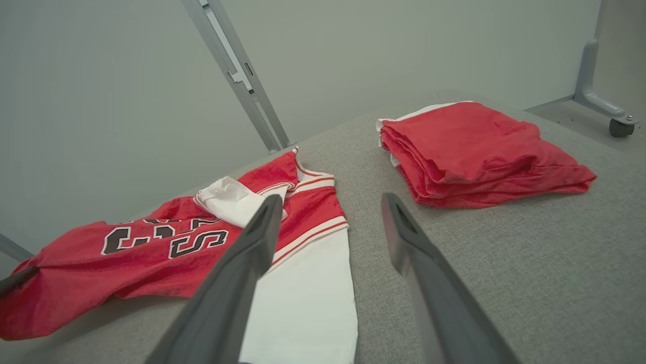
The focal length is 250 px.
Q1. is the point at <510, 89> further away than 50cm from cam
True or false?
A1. true

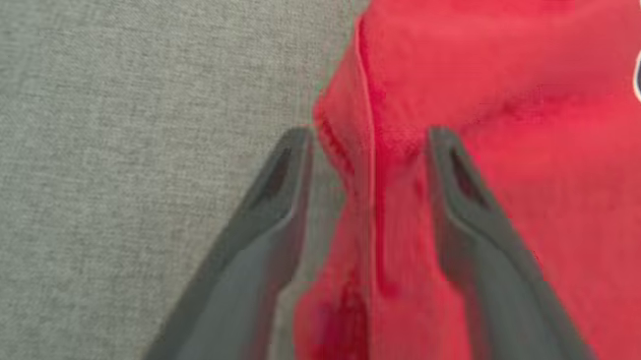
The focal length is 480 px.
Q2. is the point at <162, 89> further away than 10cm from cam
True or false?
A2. true

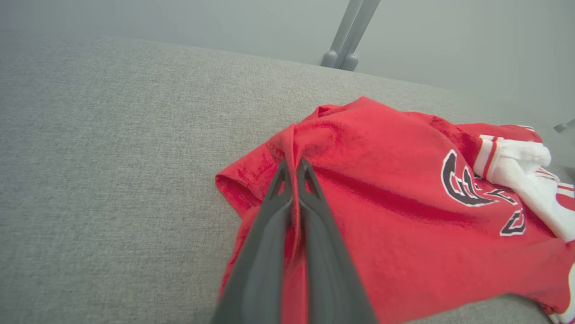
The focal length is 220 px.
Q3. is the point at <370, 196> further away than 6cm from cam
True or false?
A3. true

